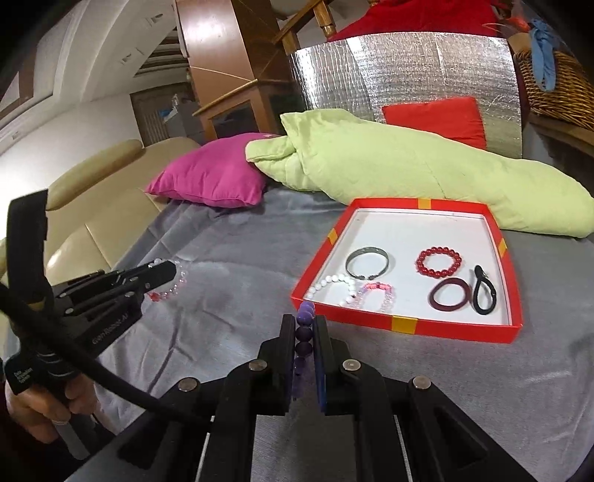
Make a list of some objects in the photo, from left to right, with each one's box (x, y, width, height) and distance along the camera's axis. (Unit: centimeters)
1. magenta pillow: [145, 133, 131, 75], 57.3 cm
2. light green blanket: [246, 109, 348, 128], 40.4 cm
3. red and white box: [291, 198, 232, 145], 35.4 cm
4. white bead bracelet: [305, 273, 52, 34], 30.0 cm
5. red cushion: [382, 96, 105, 54], 57.4 cm
6. red bead bracelet: [416, 247, 46, 31], 26.5 cm
7. black hair tie: [472, 265, 25, 50], 20.5 cm

